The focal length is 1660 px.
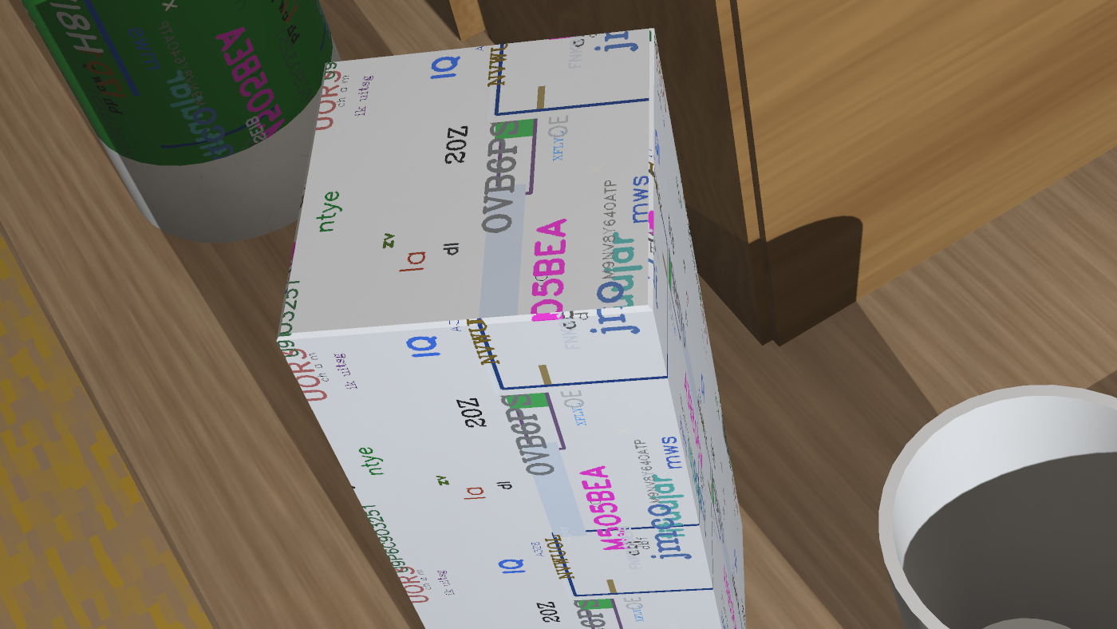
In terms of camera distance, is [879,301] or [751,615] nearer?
[751,615]

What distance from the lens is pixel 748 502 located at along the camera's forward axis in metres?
0.48

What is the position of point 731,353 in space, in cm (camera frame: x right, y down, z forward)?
(5.3, 1.2, 51.3)

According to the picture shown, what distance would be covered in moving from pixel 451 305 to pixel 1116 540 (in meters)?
0.20

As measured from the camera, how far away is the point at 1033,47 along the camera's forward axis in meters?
0.48

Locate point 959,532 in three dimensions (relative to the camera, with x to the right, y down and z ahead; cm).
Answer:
(9.8, 5.3, 40.6)

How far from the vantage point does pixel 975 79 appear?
47.2 cm

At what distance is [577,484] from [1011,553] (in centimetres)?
14.6

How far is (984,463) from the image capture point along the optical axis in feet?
1.29

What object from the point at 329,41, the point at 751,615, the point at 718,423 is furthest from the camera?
the point at 329,41

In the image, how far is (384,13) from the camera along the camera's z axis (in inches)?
25.17

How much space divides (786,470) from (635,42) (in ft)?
0.64

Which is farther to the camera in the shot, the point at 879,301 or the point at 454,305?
the point at 879,301

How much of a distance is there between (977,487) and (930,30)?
12.8cm

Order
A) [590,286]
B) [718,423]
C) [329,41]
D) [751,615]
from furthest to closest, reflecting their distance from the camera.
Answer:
[329,41]
[751,615]
[718,423]
[590,286]

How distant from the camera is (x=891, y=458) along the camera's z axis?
18.89 inches

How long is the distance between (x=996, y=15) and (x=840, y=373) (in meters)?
0.12

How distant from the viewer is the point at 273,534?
50.2 centimetres

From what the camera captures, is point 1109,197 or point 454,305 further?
point 1109,197

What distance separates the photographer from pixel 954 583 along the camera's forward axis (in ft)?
1.37

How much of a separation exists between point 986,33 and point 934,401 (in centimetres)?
10.7

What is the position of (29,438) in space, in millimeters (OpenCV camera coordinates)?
(-472, 111, 1485)

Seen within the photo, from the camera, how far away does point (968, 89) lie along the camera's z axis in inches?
18.65
